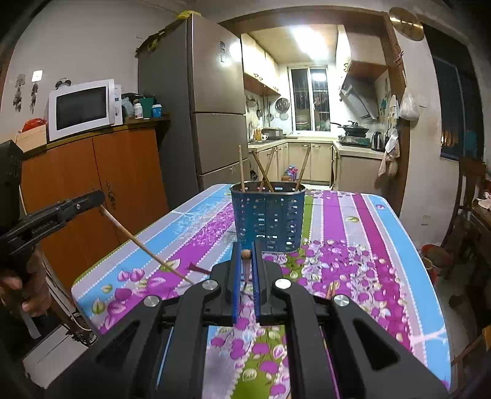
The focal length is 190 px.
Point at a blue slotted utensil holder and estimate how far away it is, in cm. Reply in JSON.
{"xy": [272, 218], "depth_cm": 36.9}
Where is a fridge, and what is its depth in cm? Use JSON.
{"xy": [191, 72], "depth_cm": 81.7}
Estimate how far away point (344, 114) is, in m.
2.837
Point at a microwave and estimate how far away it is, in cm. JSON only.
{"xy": [99, 107], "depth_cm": 58.3}
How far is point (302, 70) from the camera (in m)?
2.879
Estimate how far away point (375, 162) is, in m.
1.387
